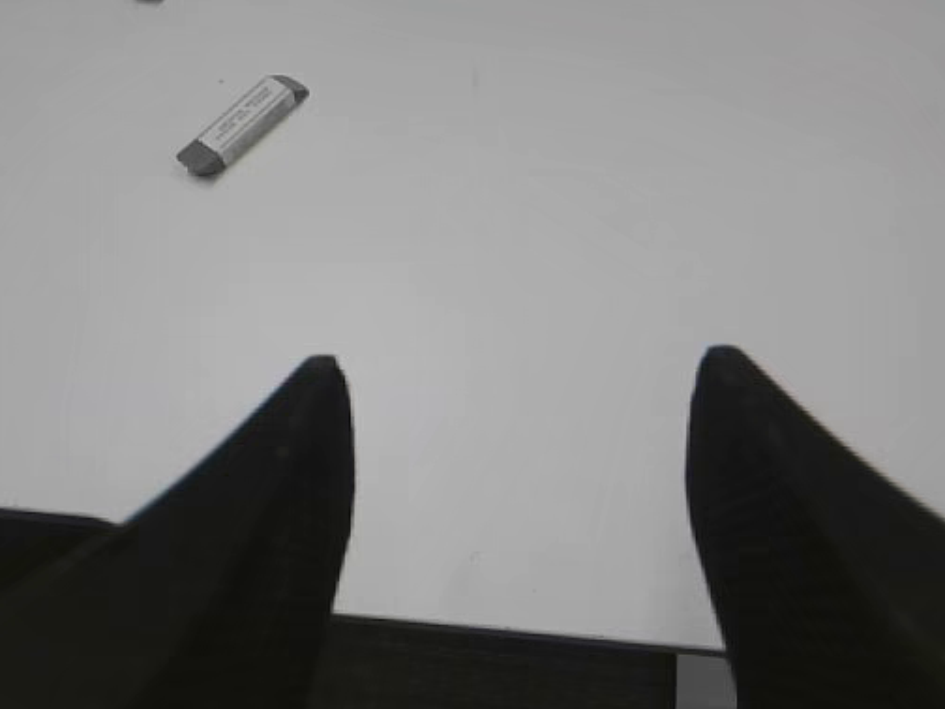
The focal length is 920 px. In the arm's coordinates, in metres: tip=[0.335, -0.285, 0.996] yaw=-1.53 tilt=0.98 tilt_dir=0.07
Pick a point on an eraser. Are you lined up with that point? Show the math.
Eraser: at (276, 96)
Spot straight below the gripper: (550, 655)
Gap right in the picture ≈ -0.115 m
Gap up in the picture ≈ 0.228 m
Picture right, in the arm's axes = (cos(yaw), sin(yaw)) = (cos(-1.53), sin(-1.53)) = (0.041, -0.999)
Picture up, in the arm's axes = (-sin(yaw), cos(yaw)) = (0.999, 0.041)
Move = gap right * picture right + gap up * picture up = -0.115 * (0.041, -0.999) + 0.228 * (0.999, 0.041) = (0.223, 0.124) m
New position = tip + move = (0.335, -0.285) + (0.223, 0.124) = (0.558, -0.161) m
Distance to move = sqrt(0.223^2 + 0.124^2) = 0.255 m
Lined up (within 0.02 m)? 0.255 >= 0.02, so no
